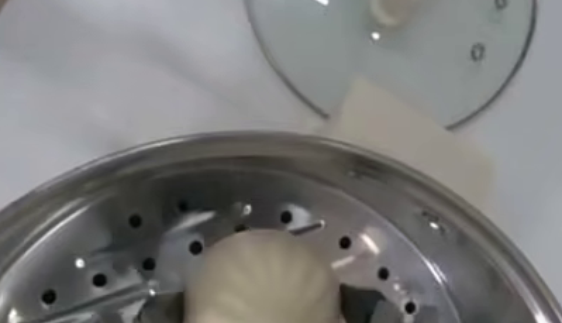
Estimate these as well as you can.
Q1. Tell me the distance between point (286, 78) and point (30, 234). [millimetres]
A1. 247

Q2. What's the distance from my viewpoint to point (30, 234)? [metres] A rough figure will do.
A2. 0.23

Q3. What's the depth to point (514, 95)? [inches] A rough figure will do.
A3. 18

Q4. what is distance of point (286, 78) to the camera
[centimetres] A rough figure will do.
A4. 41

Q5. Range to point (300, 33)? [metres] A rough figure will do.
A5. 0.41

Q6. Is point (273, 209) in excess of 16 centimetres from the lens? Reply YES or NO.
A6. YES

